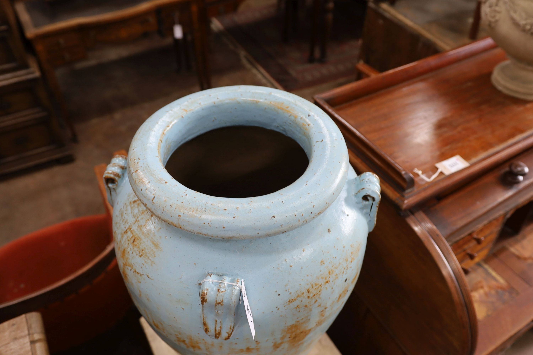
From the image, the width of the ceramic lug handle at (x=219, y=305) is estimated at 4.6 cm.
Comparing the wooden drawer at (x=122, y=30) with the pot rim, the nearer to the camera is the pot rim.
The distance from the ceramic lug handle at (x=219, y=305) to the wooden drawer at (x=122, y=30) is 160.2 cm.
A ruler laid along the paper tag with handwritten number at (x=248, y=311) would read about 8.2 cm.
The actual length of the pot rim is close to 30.9 cm.
